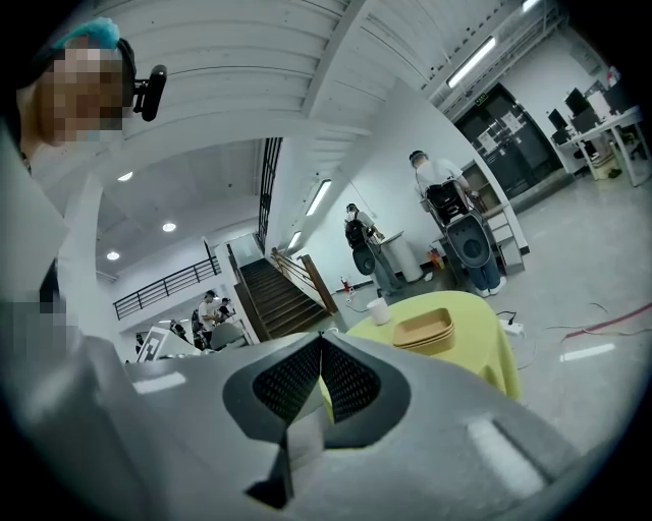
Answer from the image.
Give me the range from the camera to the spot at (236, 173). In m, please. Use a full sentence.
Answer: The spot at (236, 173) appears at a camera distance of 4.84 metres.
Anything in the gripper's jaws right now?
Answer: No, the gripper isn't holding anything.
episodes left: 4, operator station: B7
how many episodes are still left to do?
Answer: There are 4 episodes left.
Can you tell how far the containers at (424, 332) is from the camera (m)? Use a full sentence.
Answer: The scene depth at the containers at (424, 332) is 0.35 metres.
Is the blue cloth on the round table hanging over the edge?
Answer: The cloth hanging over the round table's edge is yellow, not blue.
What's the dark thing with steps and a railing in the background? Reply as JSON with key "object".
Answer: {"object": "staircase"}
